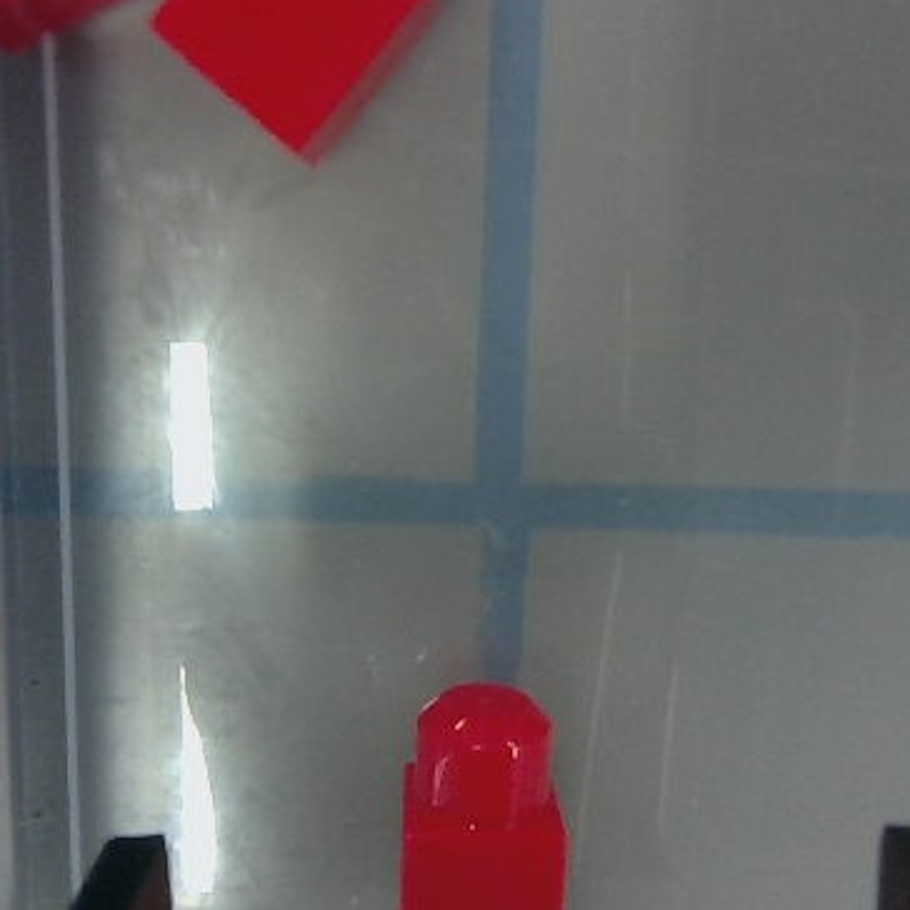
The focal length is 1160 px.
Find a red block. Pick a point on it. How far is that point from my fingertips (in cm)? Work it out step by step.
Where the fingertips would meet: at (516, 854), depth ≈ 16.0 cm
Red block: at (481, 893), depth ≈ 24.8 cm
Ahead = object depth - fingertip depth = 24.8 - 16.0 = 8.8 cm
Right of the fingertips ≈ -0.1 cm
Down from the fingertips ≈ 4.1 cm
Distance = sqrt(ahead^2 + right^2 + down^2) = sqrt(8.8^2 + (-0.1)^2 + 4.1^2) = 9.7 cm
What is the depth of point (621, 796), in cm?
27.5
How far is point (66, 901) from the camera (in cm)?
27.7
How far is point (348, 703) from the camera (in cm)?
27.1
